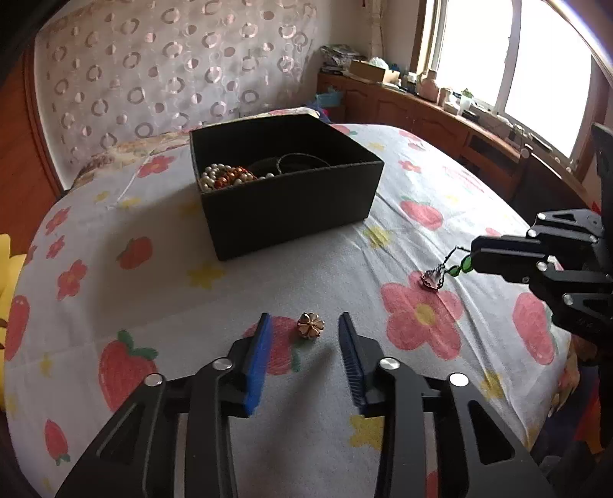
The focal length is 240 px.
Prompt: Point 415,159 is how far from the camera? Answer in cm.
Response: 30.2 centimeters.

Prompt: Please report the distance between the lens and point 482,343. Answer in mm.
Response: 125 millimeters from the camera.

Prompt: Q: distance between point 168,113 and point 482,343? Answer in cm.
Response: approx 213.5 centimeters

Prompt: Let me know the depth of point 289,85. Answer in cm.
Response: About 165.8 centimeters.

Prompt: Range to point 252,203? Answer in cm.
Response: It's 13.0 centimeters away.

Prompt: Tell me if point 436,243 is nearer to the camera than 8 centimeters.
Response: no

